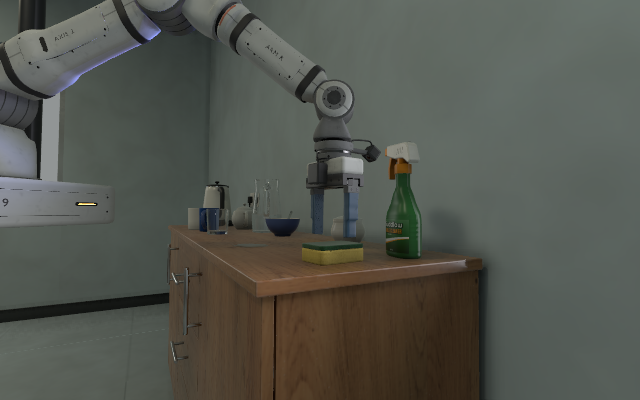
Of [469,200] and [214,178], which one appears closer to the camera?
[469,200]

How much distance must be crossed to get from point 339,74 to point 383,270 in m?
0.829

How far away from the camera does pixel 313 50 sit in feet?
4.306

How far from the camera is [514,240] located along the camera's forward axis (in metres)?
0.588

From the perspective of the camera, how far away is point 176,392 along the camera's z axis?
4.441 ft

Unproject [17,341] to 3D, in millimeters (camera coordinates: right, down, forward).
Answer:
(-2064, 965, 2221)

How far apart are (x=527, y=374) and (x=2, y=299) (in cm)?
356.2

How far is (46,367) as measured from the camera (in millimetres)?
1861

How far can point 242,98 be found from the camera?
2257mm

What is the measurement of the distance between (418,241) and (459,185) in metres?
0.182

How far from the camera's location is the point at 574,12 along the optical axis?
0.513m

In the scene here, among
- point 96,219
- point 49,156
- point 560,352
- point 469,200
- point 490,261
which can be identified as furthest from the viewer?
point 49,156

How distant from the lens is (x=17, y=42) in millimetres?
587

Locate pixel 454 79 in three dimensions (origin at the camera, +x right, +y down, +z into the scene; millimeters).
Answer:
(293, -263, 710)

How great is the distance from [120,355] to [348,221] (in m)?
2.175

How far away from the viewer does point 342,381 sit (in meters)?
0.481

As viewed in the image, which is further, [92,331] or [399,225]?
[92,331]

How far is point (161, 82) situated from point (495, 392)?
3.519 meters

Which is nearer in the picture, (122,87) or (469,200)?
(469,200)

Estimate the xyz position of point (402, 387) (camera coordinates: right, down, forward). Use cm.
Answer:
(13.6, 30.8, 53.5)

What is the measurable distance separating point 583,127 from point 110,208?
3.093 feet

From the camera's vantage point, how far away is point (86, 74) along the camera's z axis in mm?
2891

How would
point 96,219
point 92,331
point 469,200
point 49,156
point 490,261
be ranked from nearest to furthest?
point 490,261 < point 469,200 < point 96,219 < point 92,331 < point 49,156
